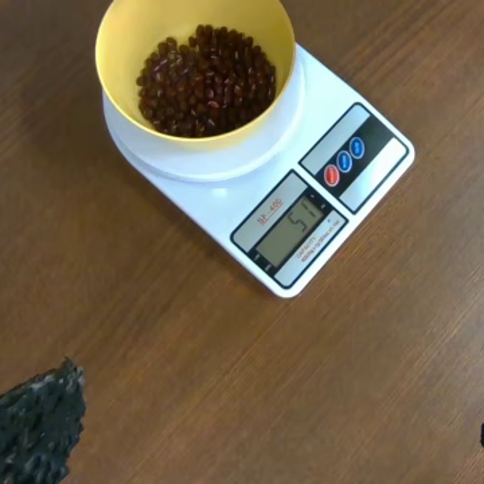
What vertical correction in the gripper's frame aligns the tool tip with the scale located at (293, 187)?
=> You'd move 0.03 meters down.
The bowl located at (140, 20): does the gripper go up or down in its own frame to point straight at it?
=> Move up.
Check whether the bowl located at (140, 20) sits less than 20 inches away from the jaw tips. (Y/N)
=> Y
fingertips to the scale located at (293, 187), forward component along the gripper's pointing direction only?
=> The scale located at (293, 187): 0.23 meters.
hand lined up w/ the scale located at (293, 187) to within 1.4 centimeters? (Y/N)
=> N
